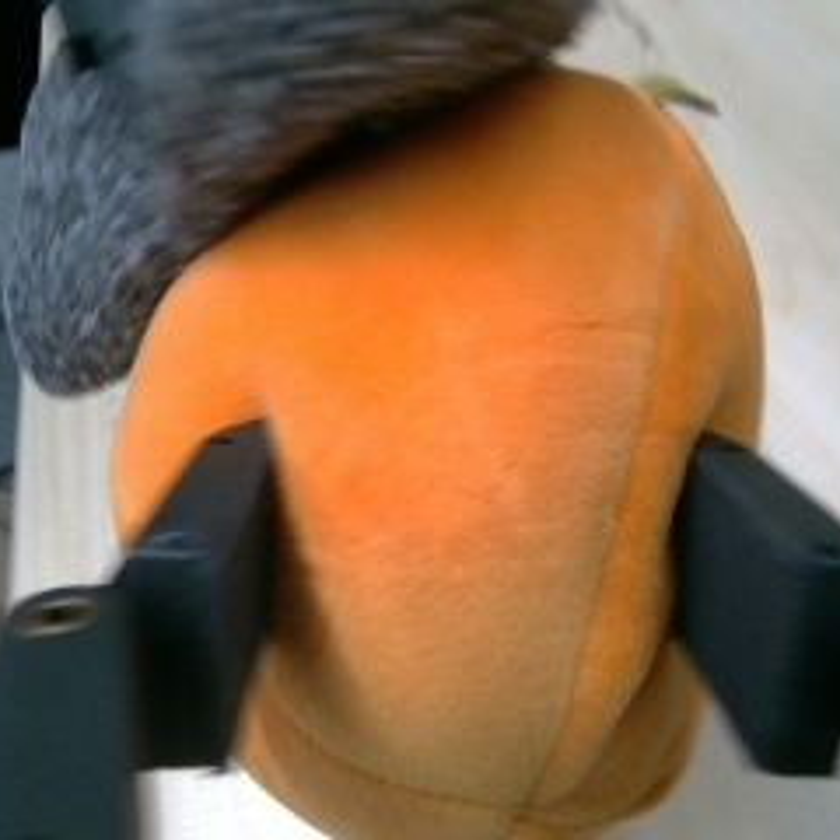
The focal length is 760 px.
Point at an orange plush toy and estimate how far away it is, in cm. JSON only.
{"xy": [460, 299], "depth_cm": 8.5}
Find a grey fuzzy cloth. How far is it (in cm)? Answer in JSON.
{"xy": [166, 131], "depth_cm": 10.4}
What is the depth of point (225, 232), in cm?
11.0
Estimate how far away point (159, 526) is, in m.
0.072
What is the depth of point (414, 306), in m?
0.086
